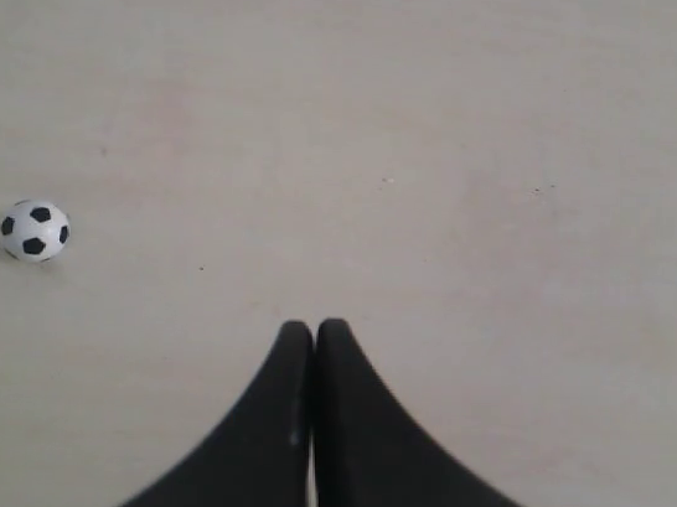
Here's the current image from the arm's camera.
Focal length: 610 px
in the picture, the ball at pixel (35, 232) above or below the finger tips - above
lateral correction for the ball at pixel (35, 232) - left
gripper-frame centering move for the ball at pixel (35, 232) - 150mm to the left, 58mm down
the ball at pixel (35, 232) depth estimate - 330mm
